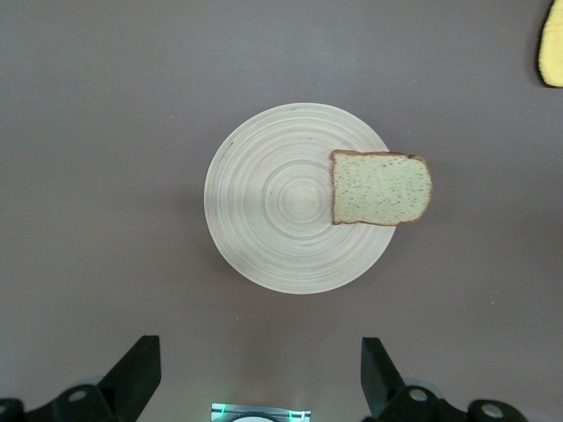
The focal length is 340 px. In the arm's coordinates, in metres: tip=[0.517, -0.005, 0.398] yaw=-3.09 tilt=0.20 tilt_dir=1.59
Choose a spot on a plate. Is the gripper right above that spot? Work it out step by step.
Plate: at (268, 182)
Where the gripper would land: (278, 184)
Error right in the picture ≈ -0.016 m
Error up in the picture ≈ 0.005 m
Picture right, in the arm's axes = (cos(yaw), sin(yaw)) = (cos(-3.09), sin(-3.09)) = (-0.999, -0.052)
Picture up, in the arm's axes = (-sin(yaw), cos(yaw)) = (0.052, -0.999)
Move = error right · picture right + error up · picture up = -0.016 · (-0.999, -0.052) + 0.005 · (0.052, -0.999) = (0.016, -0.004) m
New position = tip + move = (0.517, -0.005) + (0.016, -0.004) = (0.533, -0.009) m
Length of the move = √(0.016² + (-0.004)²) = 0.016 m
Lined up (within 0.02 m)? 0.016 < 0.02, so yes
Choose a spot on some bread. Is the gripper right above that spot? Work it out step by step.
Bread: at (382, 188)
Where the gripper would land: (278, 184)
Error right in the picture ≈ 0.151 m
Error up in the picture ≈ -0.001 m
Picture right, in the arm's axes = (cos(yaw), sin(yaw)) = (cos(-3.09), sin(-3.09)) = (-0.999, -0.052)
Picture up, in the arm's axes = (-sin(yaw), cos(yaw)) = (0.052, -0.999)
Move = error right · picture right + error up · picture up = 0.151 · (-0.999, -0.052) + (-0.001) · (0.052, -0.999) = (-0.151, -0.007) m
New position = tip + move = (0.517, -0.005) + (-0.151, -0.007) = (0.366, -0.012) m
Length of the move = √((-0.151)² + (-0.007)²) = 0.151 m
Lined up (within 0.02 m)? 0.151 ≥ 0.02, so no
